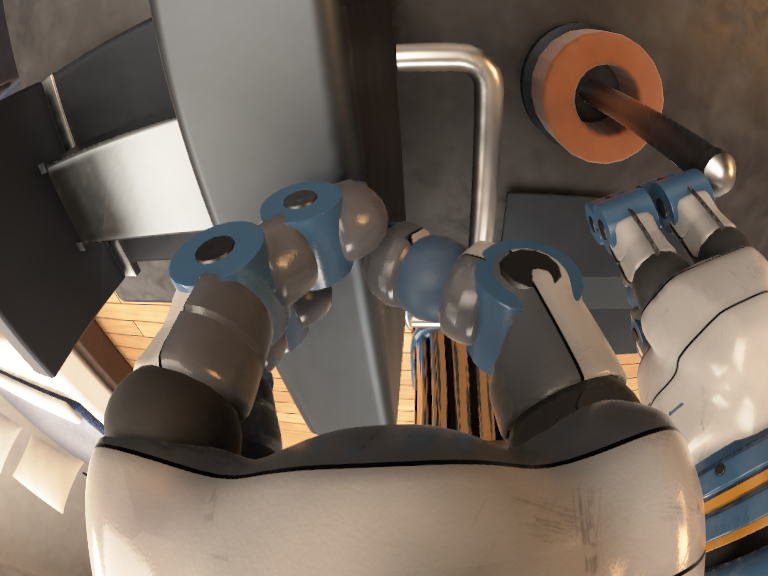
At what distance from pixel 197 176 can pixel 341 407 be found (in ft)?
0.462

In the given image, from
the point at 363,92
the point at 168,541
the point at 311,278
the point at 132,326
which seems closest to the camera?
the point at 168,541

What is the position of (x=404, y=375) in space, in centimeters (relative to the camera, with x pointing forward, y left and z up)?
(177.9, -10.3, -44.1)

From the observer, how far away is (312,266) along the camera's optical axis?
8.2 centimetres

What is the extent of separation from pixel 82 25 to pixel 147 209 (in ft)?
0.755

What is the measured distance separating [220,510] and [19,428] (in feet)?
12.895

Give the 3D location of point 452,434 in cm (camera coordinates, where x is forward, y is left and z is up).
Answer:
(4.2, -0.9, -1.8)

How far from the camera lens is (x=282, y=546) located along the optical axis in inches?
1.06

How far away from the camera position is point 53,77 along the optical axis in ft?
0.705

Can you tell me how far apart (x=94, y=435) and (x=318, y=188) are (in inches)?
122.69

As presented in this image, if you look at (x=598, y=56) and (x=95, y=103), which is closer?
(x=598, y=56)

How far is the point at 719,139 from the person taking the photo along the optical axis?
0.224 m

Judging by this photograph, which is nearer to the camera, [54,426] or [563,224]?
[563,224]

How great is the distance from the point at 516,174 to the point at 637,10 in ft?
0.623

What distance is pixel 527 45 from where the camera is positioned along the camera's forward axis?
0.218m

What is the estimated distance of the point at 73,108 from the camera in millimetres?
242

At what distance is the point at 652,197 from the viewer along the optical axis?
12.6 cm

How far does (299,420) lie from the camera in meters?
2.270

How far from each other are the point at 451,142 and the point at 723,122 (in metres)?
0.286

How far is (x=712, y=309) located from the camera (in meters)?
0.073

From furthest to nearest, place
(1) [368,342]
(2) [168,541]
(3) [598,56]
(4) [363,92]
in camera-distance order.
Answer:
(3) [598,56] → (1) [368,342] → (4) [363,92] → (2) [168,541]

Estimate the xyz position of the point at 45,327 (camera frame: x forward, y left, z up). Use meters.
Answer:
(0.261, 0.360, -0.042)
